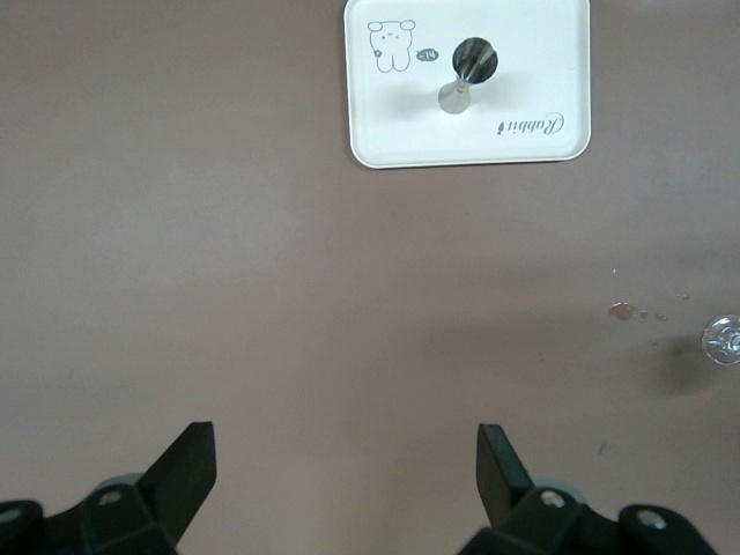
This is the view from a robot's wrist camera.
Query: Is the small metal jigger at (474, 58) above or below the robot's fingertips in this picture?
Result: above
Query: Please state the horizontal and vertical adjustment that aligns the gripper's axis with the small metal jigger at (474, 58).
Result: 0.113 metres to the right, then 0.265 metres up
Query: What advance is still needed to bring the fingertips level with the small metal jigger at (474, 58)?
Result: 0.317 metres
